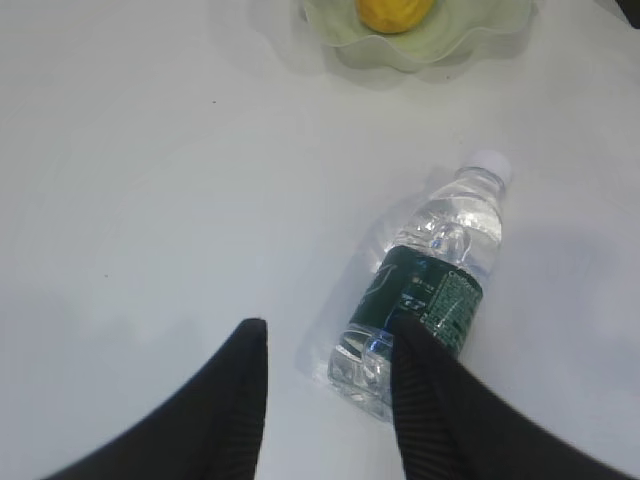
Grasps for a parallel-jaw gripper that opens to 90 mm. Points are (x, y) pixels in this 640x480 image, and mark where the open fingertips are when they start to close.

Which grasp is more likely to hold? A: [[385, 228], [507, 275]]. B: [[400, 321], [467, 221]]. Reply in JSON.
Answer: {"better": "A", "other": "too_narrow"}

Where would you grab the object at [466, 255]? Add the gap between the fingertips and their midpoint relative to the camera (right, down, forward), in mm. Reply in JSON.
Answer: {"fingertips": [[375, 240], [500, 300]], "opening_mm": 80, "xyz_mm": [70, 28, 297]}

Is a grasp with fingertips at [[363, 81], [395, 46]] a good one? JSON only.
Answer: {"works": true}

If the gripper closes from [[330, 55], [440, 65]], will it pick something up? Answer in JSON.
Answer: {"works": false, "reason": "blocked"}

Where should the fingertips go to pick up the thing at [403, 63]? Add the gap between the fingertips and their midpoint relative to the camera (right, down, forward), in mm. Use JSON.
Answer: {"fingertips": [[389, 89], [399, 40]], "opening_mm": 56, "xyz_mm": [60, -130, 401]}

